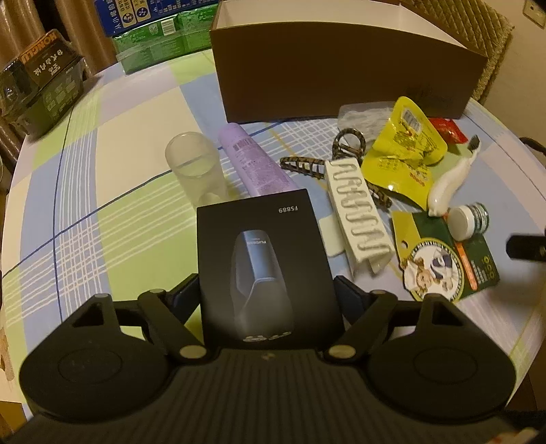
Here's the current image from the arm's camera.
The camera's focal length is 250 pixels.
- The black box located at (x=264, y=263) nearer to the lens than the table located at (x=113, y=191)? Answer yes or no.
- Yes.
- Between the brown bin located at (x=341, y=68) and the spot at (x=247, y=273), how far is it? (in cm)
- Around 22.4 centimetres, point to point.
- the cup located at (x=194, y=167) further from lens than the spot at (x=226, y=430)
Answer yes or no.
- Yes.
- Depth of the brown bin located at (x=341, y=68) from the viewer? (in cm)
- I'd estimate 22.6 centimetres.
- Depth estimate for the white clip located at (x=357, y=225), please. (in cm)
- 16.1 centimetres, roughly.
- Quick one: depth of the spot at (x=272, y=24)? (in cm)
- Around 18.0 centimetres.
